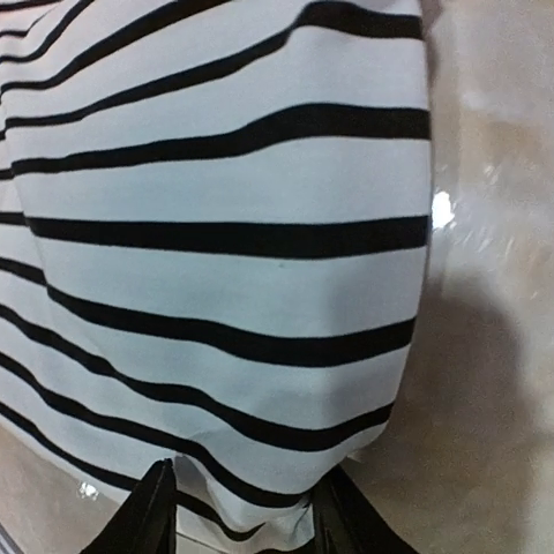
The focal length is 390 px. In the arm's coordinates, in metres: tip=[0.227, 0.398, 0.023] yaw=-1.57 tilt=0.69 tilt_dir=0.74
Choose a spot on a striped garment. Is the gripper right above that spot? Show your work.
Striped garment: at (177, 248)
Where the gripper would land: (244, 478)
Error right in the image ≈ -0.013 m
Error up in the image ≈ 0.060 m
Image right, in the arm's axes = (cos(yaw), sin(yaw)) = (cos(-1.57), sin(-1.57)) = (0.001, -1.000)
Image up, in the arm's axes = (-sin(yaw), cos(yaw)) = (1.000, 0.001)
Move = error right × image right + error up × image up = -0.013 × (0.001, -1.000) + 0.060 × (1.000, 0.001) = (0.060, 0.013) m
New position = tip + move = (0.227, 0.398) + (0.060, 0.013) = (0.287, 0.411) m
Distance to move = √(0.060² + 0.013²) = 0.061 m
Lined up (within 0.02 m)? 0.061 ≥ 0.02, so no
